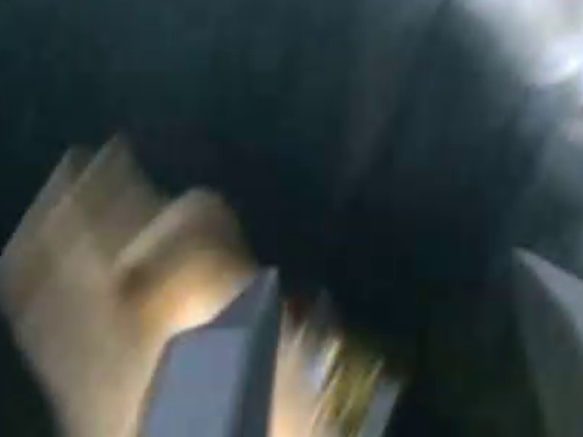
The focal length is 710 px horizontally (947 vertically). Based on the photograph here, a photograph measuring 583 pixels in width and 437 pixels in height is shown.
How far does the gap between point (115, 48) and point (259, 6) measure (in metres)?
0.049

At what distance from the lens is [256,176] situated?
0.818 feet

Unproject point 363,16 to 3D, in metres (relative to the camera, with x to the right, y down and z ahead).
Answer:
(0.023, -0.048, 0.224)

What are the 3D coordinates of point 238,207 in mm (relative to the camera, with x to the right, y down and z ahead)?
(-18, -3, 254)

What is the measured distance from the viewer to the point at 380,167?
0.232 meters

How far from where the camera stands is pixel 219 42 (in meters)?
0.239

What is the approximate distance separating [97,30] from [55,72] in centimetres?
1.8

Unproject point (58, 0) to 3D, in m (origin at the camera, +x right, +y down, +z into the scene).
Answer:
(-0.074, -0.052, 0.234)

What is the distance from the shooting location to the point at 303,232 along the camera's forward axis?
0.251m

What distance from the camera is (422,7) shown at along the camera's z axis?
216 millimetres

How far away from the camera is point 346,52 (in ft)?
0.752

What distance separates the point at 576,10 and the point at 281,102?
0.674 m

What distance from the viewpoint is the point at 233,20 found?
23.7cm

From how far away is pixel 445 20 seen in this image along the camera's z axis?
21.3 cm

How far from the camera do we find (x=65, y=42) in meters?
0.238
